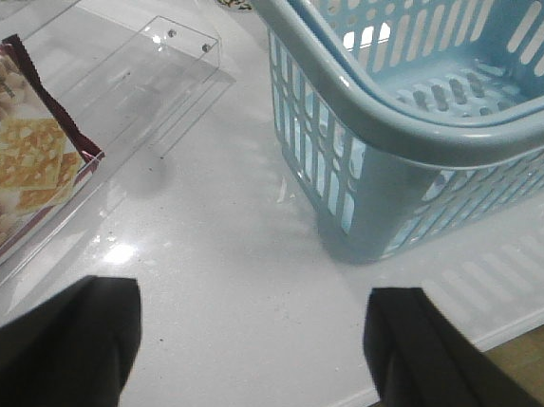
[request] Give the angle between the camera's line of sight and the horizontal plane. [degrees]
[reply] 56
